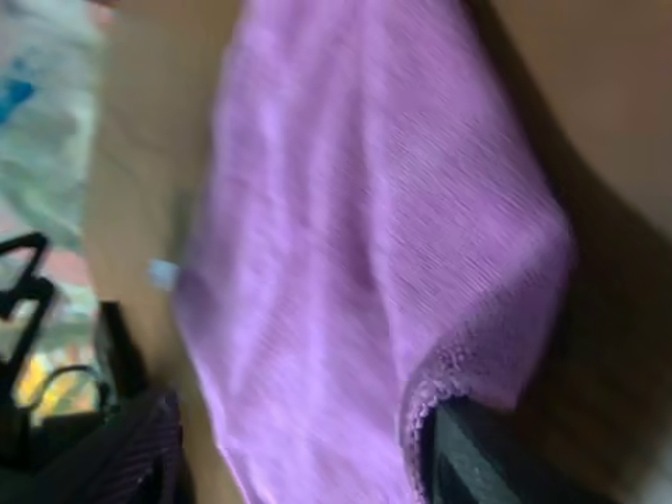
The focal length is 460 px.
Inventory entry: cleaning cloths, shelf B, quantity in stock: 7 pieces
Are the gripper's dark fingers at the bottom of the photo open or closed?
The gripper is open, with its fingers spread apart.
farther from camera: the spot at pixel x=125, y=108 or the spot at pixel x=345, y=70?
The spot at pixel x=125, y=108.
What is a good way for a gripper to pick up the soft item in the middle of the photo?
Pinch a raised fold
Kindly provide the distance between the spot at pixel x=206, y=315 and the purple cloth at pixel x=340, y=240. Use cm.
13.6 cm.
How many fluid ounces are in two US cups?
There are 16 US fluid ounces in two US cups.
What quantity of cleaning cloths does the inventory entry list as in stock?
7 pieces
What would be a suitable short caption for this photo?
Purple cloth on a brown surface
